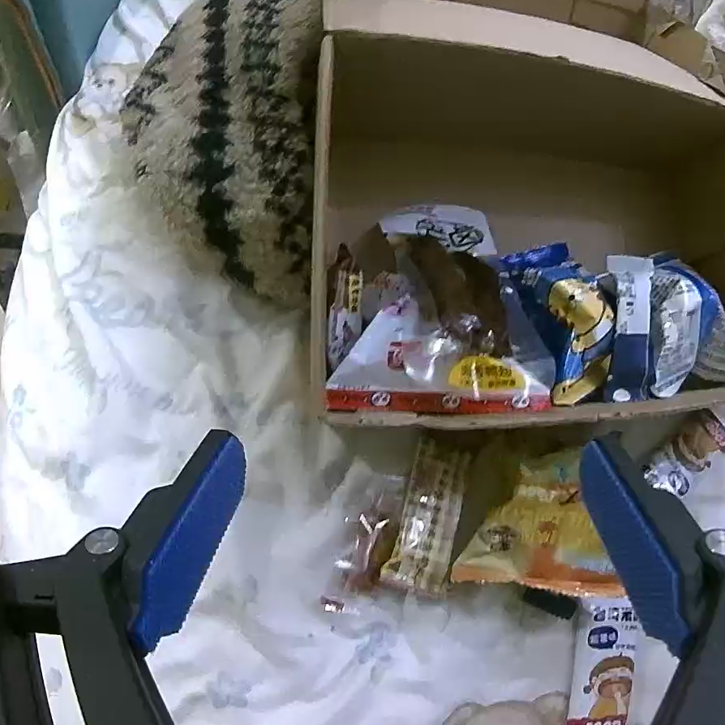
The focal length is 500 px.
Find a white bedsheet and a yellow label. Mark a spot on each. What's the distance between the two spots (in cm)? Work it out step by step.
White bedsheet: pixel (310, 718), depth ≈ 17.6 cm
Yellow label: pixel (477, 374), depth ≈ 20.9 cm
Difference in the image plane ≈ 18.5 cm
Depth difference = 20.9 − 17.6 = 3.3 cm
Total distance = √(difference in the image plane² + depth difference²) = √(18.5² + 3.3²) = 18.8 cm
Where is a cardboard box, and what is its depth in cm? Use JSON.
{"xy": [539, 99], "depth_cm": 27.3}
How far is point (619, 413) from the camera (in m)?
0.21
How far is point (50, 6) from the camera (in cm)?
31.4
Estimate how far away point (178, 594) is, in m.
0.07
